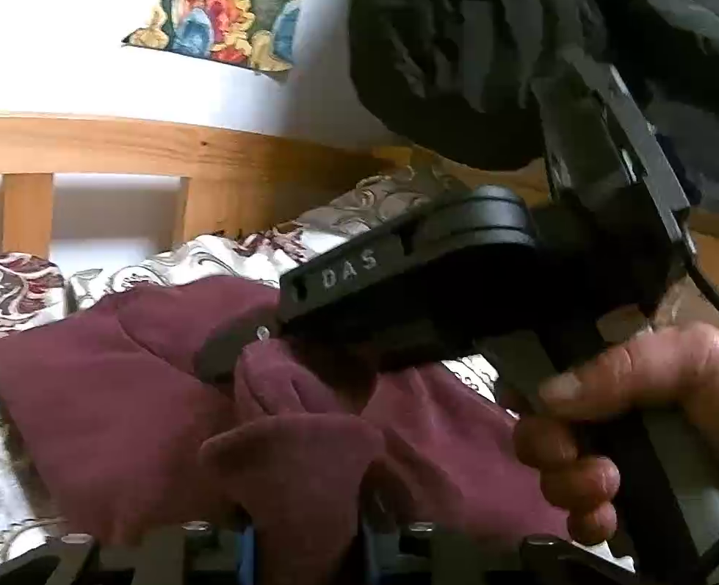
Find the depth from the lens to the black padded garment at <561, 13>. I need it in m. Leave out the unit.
0.438
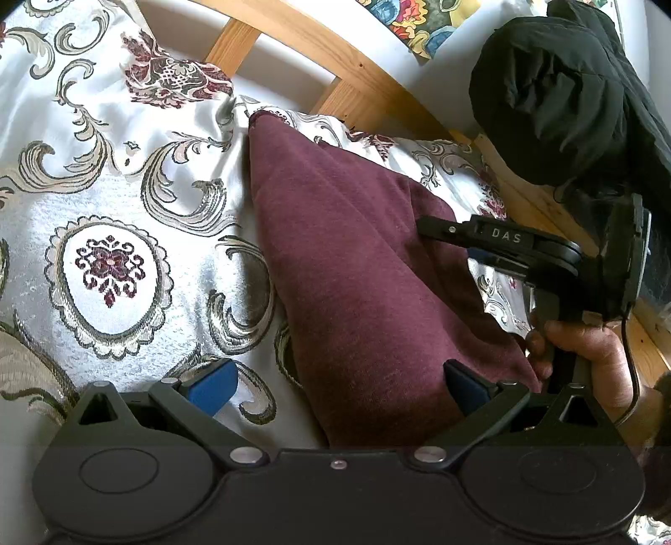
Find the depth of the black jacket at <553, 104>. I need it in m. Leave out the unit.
0.278
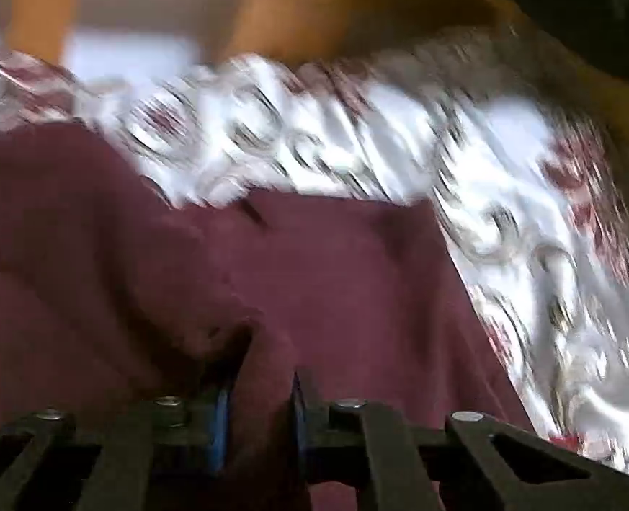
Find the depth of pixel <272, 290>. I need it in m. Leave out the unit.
0.282
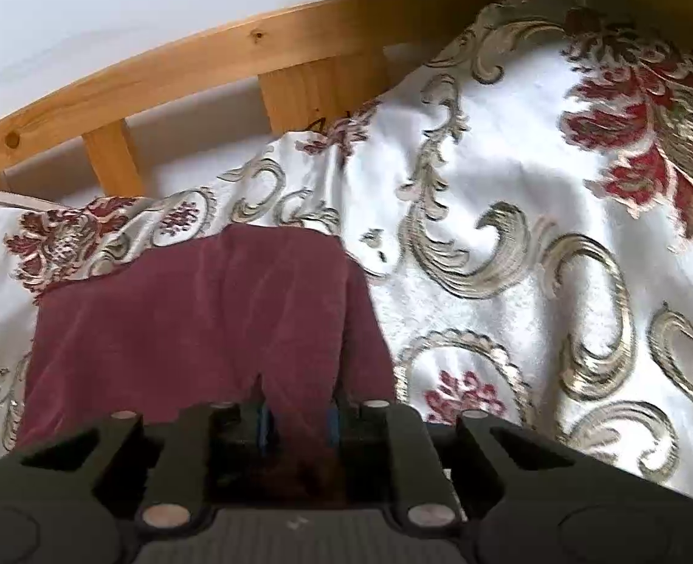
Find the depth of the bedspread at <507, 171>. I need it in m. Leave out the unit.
0.225
